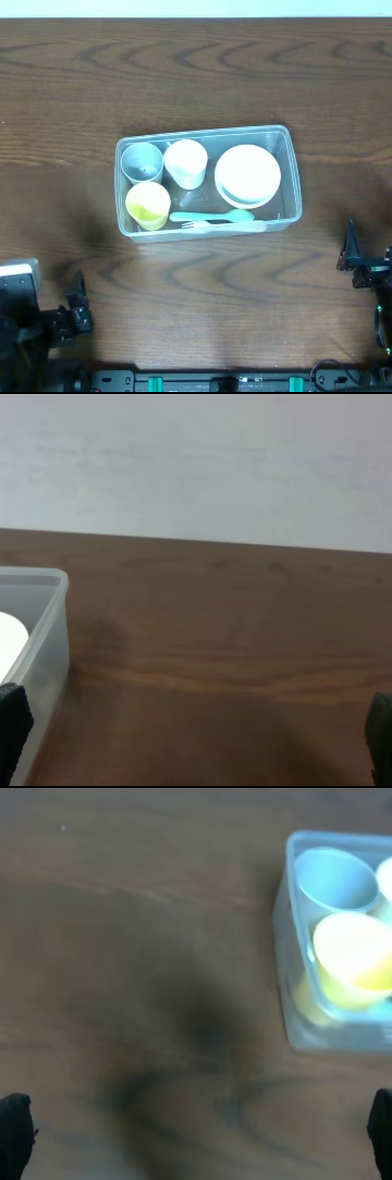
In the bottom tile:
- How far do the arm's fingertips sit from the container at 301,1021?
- From the fingertips, the distance to the container at 301,1021 comes to 20.8 cm.
